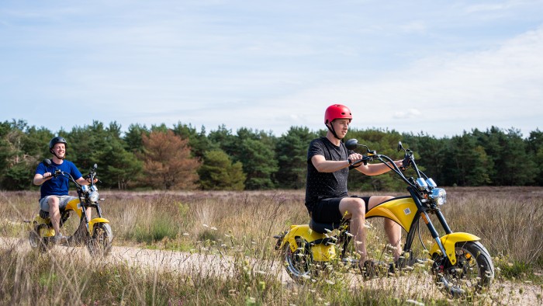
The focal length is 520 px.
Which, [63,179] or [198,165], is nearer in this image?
[63,179]

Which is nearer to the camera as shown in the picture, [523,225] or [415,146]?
[523,225]

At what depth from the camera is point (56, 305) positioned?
3904 mm

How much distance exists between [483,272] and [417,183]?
0.99 m

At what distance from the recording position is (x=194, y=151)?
64.5 meters

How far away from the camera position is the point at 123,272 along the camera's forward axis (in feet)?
17.5

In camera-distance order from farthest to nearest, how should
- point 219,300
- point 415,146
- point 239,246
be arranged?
1. point 415,146
2. point 239,246
3. point 219,300

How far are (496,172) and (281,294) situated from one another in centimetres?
6624

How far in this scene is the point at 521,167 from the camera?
61750 mm

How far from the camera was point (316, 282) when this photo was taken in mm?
4699

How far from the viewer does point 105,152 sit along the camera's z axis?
5362 centimetres

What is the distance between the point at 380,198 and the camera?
5.41 meters

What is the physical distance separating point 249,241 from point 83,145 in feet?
183

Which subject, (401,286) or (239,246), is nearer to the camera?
(401,286)

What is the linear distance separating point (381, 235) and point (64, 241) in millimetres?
5110

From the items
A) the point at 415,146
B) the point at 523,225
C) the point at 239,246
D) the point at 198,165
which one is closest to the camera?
the point at 239,246

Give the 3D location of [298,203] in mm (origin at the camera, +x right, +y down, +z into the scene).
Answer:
(770, 1440, 14844)

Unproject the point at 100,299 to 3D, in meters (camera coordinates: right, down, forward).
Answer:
(-1.56, 1.34, 4.71)

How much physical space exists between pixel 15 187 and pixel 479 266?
192 ft

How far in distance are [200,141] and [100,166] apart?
1431 cm

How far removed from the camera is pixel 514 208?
9.77 metres

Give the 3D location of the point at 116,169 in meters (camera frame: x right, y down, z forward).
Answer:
(-15.73, 1.69, 52.41)

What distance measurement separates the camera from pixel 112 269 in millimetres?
5469
